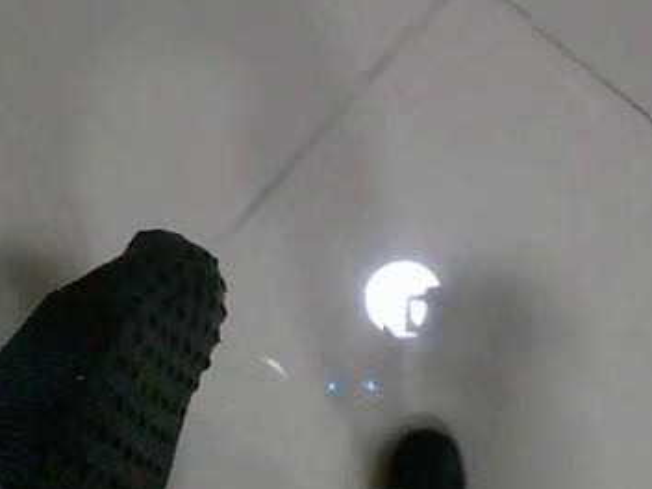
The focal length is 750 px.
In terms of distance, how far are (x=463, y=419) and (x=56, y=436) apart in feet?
1.804

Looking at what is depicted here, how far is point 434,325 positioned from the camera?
59.6 centimetres

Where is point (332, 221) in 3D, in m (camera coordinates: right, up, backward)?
(0.006, 0.019, -0.623)

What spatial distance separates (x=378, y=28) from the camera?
0.631 metres

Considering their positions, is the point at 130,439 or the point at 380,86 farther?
the point at 380,86

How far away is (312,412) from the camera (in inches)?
23.73

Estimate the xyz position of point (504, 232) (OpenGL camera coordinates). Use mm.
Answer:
(144, 10, -599)

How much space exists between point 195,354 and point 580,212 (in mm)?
544

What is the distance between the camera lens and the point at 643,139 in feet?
1.925

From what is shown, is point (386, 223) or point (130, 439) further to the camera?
point (386, 223)

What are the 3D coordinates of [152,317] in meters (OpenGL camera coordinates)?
(-0.018, -0.008, -0.085)

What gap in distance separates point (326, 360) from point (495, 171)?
0.203 m

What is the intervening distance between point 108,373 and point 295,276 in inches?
21.55

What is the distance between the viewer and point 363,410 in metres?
0.598

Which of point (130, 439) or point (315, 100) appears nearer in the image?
point (130, 439)

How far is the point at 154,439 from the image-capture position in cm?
8.3

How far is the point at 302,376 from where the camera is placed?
0.607 metres

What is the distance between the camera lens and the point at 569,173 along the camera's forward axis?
59.4 cm

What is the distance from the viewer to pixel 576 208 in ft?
1.941

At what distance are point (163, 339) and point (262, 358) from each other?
53.8cm

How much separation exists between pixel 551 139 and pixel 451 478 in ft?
0.904
